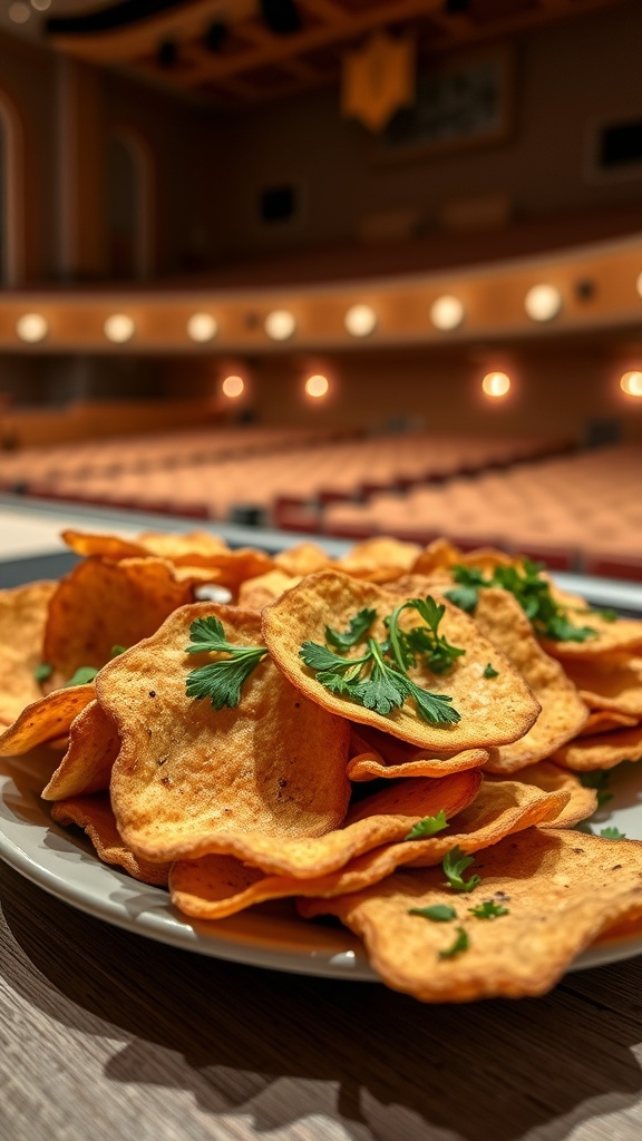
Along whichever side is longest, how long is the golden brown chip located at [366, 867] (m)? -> 0.077 m
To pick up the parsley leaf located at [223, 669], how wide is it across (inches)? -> 0.7 in
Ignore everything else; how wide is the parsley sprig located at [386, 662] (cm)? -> 3.3 cm
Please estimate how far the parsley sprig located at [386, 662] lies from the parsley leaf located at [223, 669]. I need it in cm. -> 3.8 cm
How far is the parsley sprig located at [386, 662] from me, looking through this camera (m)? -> 0.291 m
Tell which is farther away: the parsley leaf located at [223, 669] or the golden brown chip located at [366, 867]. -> the parsley leaf
